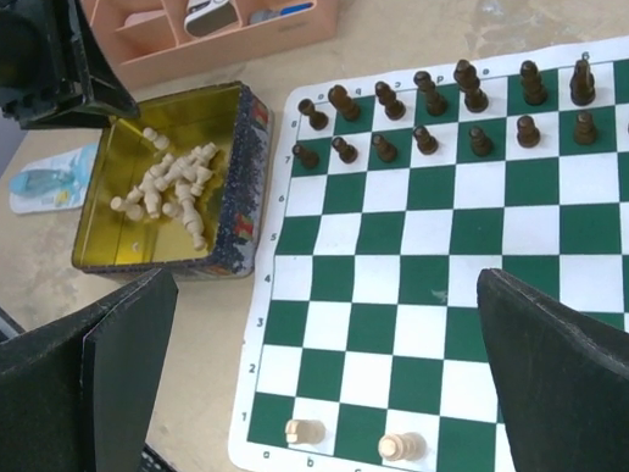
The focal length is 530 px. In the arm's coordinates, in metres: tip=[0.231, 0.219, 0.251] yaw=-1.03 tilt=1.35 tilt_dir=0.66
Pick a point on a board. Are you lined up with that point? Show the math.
Board: pixel (595, 218)
Where the gripper would land if lowered straight down: (492, 382)
Gap right in the image ≈ 0.080 m
Gap up in the image ≈ 0.100 m
Image right, in the arm's axes = (cos(yaw), sin(yaw)) = (cos(-1.03), sin(-1.03)) = (0.515, -0.857)
Image up, in the arm's axes = (-sin(yaw), cos(yaw)) = (0.857, 0.515)
Move = gap right * image right + gap up * image up = 0.080 * (0.515, -0.857) + 0.100 * (0.857, 0.515) = (0.127, -0.017) m
Target = tip + move = (0.231, 0.219) + (0.127, -0.017) = (0.358, 0.202) m
Length of the move = sqrt(0.127^2 + (-0.017)^2) = 0.128 m
Lined up (within 0.02 m)? 0.128 >= 0.02, so no
